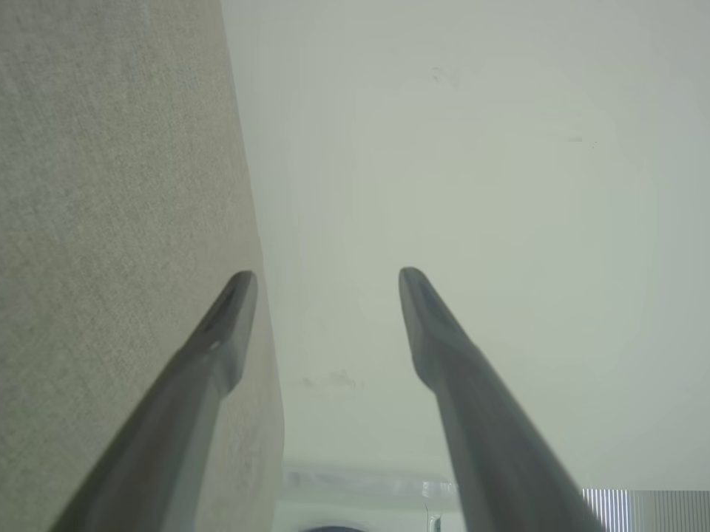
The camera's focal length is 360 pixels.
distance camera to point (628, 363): 869 millimetres
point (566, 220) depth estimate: 684 millimetres
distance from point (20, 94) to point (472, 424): 178 millimetres
